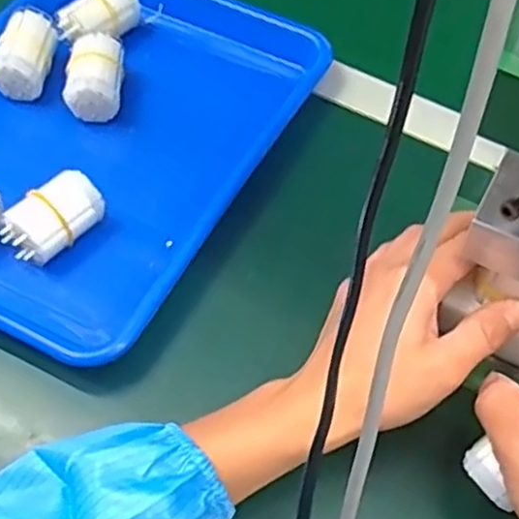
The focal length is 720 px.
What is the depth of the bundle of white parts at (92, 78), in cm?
54.1
